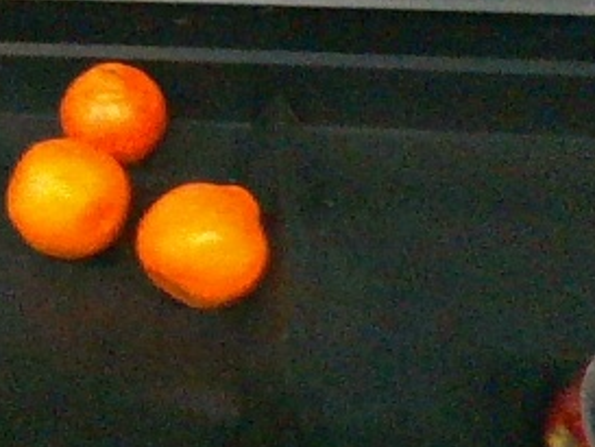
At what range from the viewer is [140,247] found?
0.64m

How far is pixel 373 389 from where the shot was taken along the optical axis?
62.2 cm

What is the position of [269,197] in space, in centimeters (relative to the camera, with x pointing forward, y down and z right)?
(72.6, -2.2, -2.5)

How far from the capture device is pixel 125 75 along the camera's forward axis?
75.4 centimetres

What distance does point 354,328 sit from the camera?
2.173ft

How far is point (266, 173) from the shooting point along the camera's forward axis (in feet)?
2.48

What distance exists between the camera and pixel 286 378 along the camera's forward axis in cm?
58.9

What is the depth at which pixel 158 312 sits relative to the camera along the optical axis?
2.118ft

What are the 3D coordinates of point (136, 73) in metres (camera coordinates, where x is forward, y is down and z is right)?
(0.769, -0.136, -0.145)

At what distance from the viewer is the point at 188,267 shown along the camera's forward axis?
2.044ft

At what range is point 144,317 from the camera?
2.094 ft

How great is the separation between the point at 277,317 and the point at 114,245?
14.9cm

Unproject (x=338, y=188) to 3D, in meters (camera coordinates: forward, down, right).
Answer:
(0.788, -0.032, 0.035)
